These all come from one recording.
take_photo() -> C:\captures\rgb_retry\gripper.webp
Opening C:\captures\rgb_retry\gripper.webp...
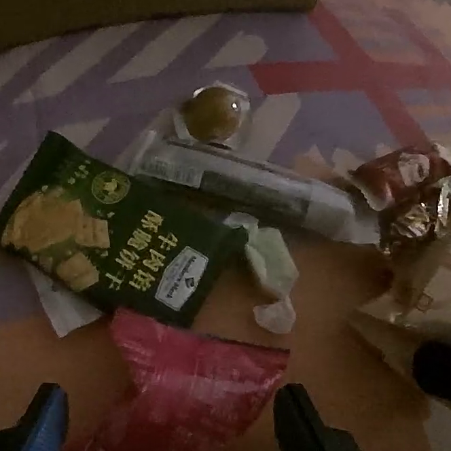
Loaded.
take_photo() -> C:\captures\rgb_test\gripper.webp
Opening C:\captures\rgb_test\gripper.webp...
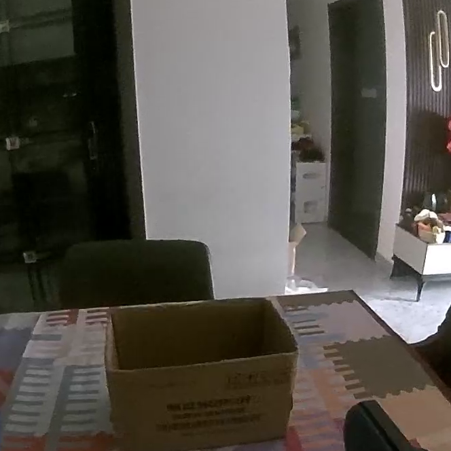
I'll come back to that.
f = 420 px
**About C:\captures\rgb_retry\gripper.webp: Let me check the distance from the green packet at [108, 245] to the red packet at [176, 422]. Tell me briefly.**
6.2 cm or so.

